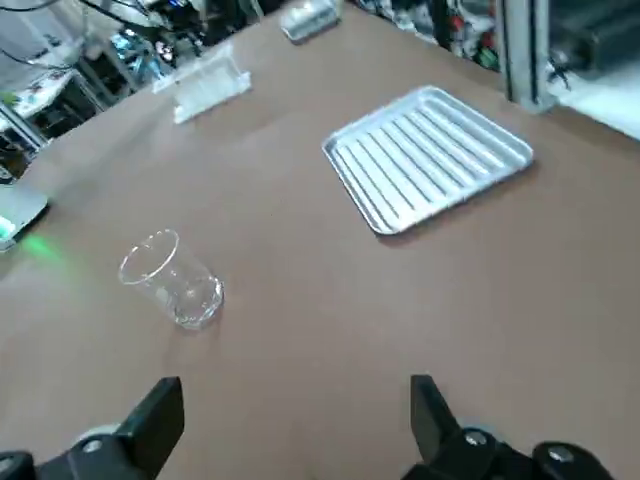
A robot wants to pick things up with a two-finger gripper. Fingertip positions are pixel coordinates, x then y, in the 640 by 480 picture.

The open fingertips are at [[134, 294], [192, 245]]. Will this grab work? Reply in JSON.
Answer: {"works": true}

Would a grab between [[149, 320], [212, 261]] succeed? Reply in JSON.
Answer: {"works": false, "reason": "slips"}

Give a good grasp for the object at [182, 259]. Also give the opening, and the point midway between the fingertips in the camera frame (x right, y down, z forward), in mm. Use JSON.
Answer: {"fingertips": [[133, 298], [193, 246]], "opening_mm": 90, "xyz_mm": [-189, 37, 464]}

